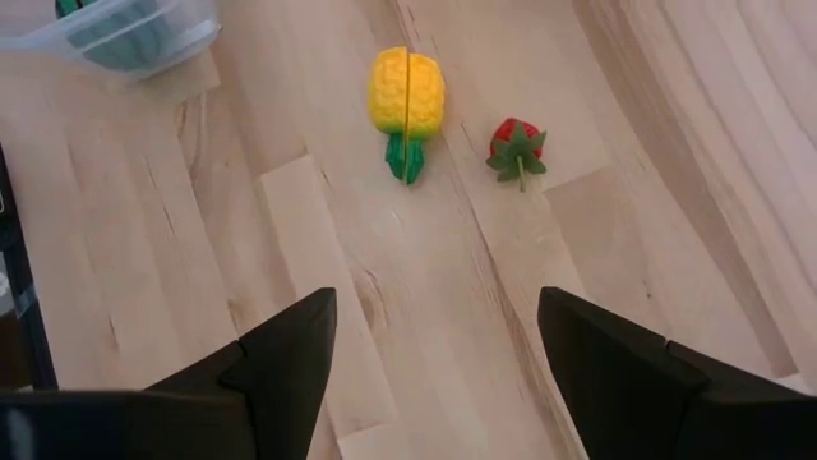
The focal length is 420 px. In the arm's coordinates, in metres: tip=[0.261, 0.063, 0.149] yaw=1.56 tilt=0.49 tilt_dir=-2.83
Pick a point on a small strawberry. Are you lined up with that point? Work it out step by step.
Small strawberry: pixel (517, 141)
Where the gripper would land: (463, 288)
Error right in the image ≈ 0.033 m
Error up in the image ≈ 0.086 m
Image right, in the arm's axes = (cos(yaw), sin(yaw)) = (cos(1.56), sin(1.56)) = (0.011, 1.000)
Image up, in the arm's axes = (-sin(yaw), cos(yaw)) = (-1.000, 0.011)
Move = error right * image right + error up * image up = 0.033 * (0.011, 1.000) + 0.086 * (-1.000, 0.011) = (-0.086, 0.034) m
Goal = tip + move = (0.261, 0.063) + (-0.086, 0.034) = (0.175, 0.097) m
Distance to move = sqrt((-0.086)^2 + 0.034^2) = 0.092 m
Lined up (within 0.02 m)? 0.092 >= 0.02, so no
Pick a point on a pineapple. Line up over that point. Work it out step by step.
Pineapple: pixel (406, 84)
Where the gripper would land: (463, 288)
Error right in the image ≈ -0.031 m
Error up in the image ≈ 0.119 m
Image right, in the arm's axes = (cos(yaw), sin(yaw)) = (cos(1.56), sin(1.56)) = (0.011, 1.000)
Image up, in the arm's axes = (-sin(yaw), cos(yaw)) = (-1.000, 0.011)
Move = error right * image right + error up * image up = -0.031 * (0.011, 1.000) + 0.119 * (-1.000, 0.011) = (-0.119, -0.030) m
Goal = tip + move = (0.261, 0.063) + (-0.119, -0.030) = (0.142, 0.033) m
Distance to move = sqrt((-0.119)^2 + (-0.030)^2) = 0.123 m
Lined up to begin with (within 0.02 m)? 0.123 >= 0.02, so no
